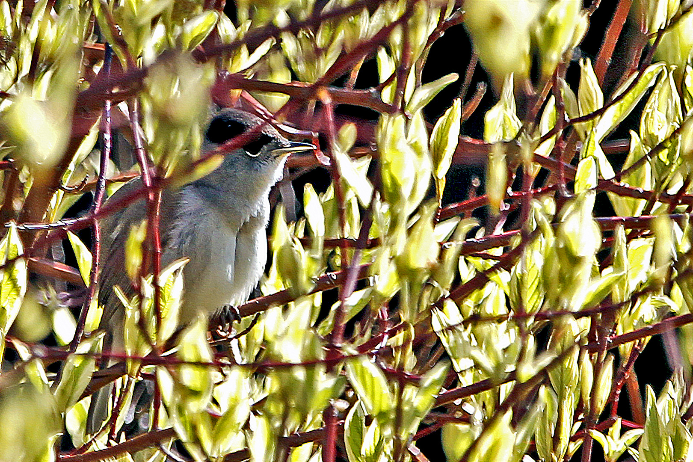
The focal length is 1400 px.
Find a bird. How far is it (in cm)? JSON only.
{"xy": [199, 230], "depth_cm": 46.5}
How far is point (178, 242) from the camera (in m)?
0.46
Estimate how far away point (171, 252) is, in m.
0.46
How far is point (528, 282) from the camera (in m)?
0.29
